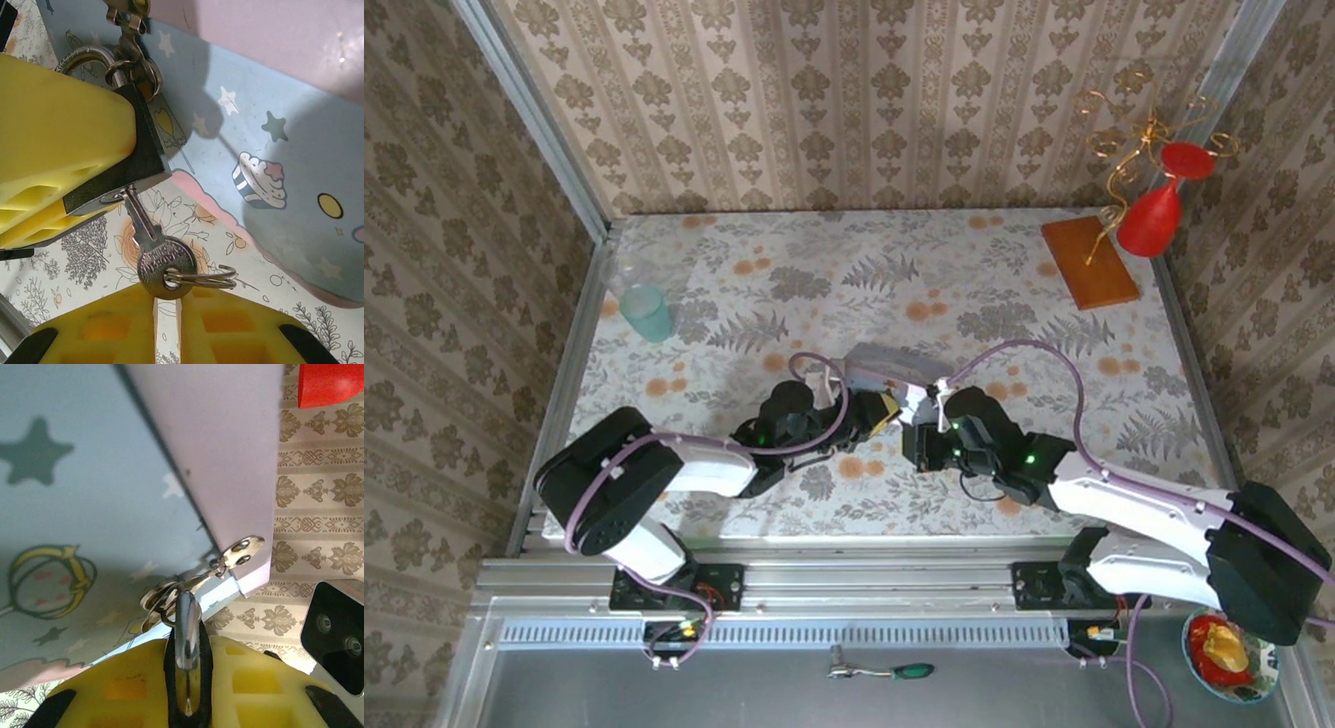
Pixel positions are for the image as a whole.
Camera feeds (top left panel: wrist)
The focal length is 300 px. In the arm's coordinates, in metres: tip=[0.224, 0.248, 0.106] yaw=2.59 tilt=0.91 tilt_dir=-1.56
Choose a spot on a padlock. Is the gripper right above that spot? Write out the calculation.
Padlock: at (148, 155)
Going straight down, the gripper lands at: (257, 282)
Gap right in the image ≈ 0.012 m, ignoring height (the point only appears left of the landing spot because of the viewpoint)
Gap up in the image ≈ 0.036 m
Image right, in the arm's axes = (cos(yaw), sin(yaw)) = (cos(2.59), sin(2.59)) = (-0.852, 0.524)
Image up, in the arm's axes = (-sin(yaw), cos(yaw)) = (-0.524, -0.852)
Move = gap right × image right + gap up × image up = 0.012 × (-0.852, 0.524) + 0.036 × (-0.524, -0.852) = (-0.029, -0.024) m
New position = tip + move = (0.224, 0.248) + (-0.029, -0.024) = (0.195, 0.224) m
Distance to move = √((-0.029)² + (-0.024)²) = 0.038 m
Lined up (within 0.02 m)? 0.038 ≥ 0.02, so no
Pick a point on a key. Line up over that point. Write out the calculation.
Key: at (161, 265)
Going straight down, the gripper lands at: (257, 282)
Gap right in the image ≈ 0.009 m, ignoring height (the point only appears left of the landing spot because of the viewpoint)
Gap up in the image ≈ 0.009 m
Image right, in the arm's axes = (cos(yaw), sin(yaw)) = (cos(2.59), sin(2.59)) = (-0.852, 0.524)
Image up, in the arm's axes = (-sin(yaw), cos(yaw)) = (-0.524, -0.852)
Move = gap right × image right + gap up × image up = 0.009 × (-0.852, 0.524) + 0.009 × (-0.524, -0.852) = (-0.012, -0.003) m
New position = tip + move = (0.224, 0.248) + (-0.012, -0.003) = (0.212, 0.245) m
Distance to move = √((-0.012)² + (-0.003)²) = 0.012 m
Lined up to begin with (within 0.02 m)? 0.012 < 0.02, so yes
